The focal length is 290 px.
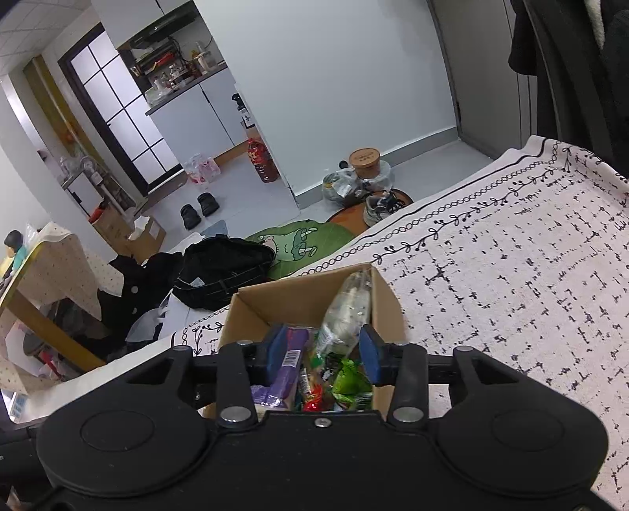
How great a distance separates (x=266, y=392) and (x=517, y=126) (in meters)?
1.205

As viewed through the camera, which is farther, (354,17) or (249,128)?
(249,128)

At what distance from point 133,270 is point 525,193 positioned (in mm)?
1429

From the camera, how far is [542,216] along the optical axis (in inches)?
11.76

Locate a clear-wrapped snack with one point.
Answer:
(348, 310)

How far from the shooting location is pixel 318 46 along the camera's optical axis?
94.8 cm

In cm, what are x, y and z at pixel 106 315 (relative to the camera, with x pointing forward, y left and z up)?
(96.7, 90.6, -24.1)

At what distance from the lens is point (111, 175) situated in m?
2.327

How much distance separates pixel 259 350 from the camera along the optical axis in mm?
97

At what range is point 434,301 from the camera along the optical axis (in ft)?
1.001

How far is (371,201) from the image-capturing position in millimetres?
1049

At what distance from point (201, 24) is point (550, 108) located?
2.725 meters

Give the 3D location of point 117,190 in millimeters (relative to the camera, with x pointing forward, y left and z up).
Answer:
(2389, 2083, 682)

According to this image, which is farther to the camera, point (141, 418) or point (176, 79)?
point (176, 79)

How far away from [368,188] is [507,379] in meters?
1.205

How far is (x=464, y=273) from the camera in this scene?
12.03 inches

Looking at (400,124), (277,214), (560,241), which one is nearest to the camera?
(560,241)

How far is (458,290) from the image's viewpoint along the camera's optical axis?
297 mm
